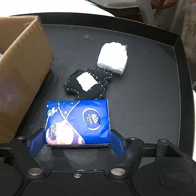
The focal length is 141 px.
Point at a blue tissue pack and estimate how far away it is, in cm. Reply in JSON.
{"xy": [79, 121], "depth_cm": 13.1}
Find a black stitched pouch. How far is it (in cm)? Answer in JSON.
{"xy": [88, 84], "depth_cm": 18.5}
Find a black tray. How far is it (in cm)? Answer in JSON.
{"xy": [158, 95], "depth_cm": 18.8}
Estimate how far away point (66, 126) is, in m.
0.130
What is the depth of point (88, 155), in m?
0.160
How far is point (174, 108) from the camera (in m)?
0.175
